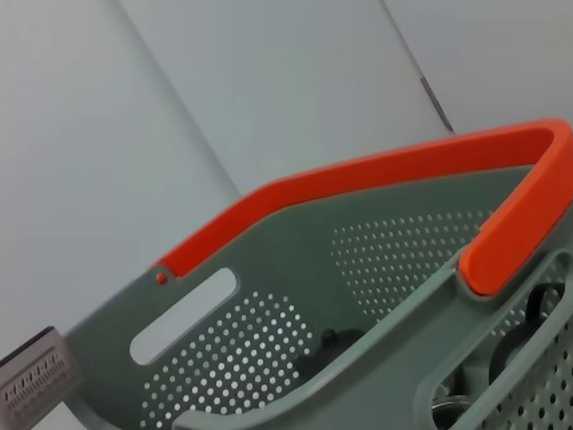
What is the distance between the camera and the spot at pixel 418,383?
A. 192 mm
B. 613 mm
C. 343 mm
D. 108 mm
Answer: C
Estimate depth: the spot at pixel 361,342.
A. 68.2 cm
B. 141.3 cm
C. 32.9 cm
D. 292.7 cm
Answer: C
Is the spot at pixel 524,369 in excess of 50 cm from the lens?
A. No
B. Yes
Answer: A
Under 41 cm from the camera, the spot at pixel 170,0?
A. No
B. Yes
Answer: A
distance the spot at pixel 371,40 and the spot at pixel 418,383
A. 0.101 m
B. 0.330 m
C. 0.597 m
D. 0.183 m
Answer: B
